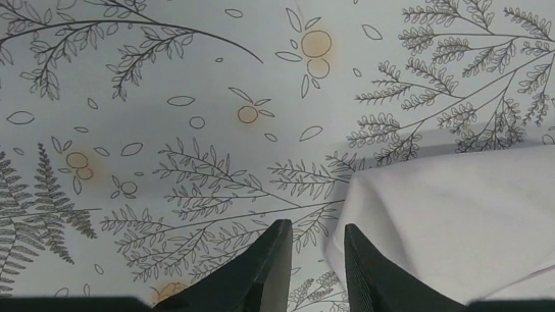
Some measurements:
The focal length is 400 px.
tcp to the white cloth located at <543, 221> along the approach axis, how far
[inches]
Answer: 0.9 in
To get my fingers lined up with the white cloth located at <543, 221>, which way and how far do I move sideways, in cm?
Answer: Right: 10.7 cm
